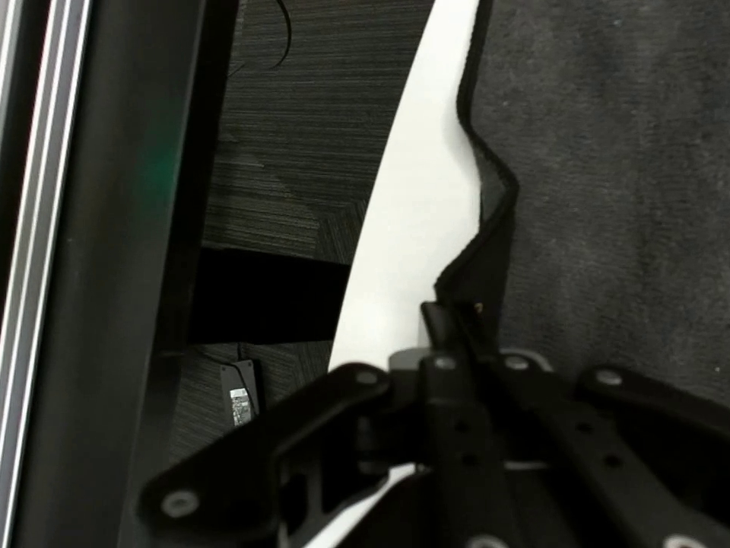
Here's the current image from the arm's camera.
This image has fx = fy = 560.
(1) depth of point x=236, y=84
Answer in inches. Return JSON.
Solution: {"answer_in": 52.2}
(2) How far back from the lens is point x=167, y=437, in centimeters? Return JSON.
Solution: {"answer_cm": 18.6}
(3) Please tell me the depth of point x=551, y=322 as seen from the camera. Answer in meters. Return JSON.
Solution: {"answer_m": 0.208}
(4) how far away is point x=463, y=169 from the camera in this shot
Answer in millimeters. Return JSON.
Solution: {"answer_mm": 230}
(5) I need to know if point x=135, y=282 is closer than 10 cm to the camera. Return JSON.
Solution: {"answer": false}
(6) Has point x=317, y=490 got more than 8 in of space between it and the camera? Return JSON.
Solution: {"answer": false}
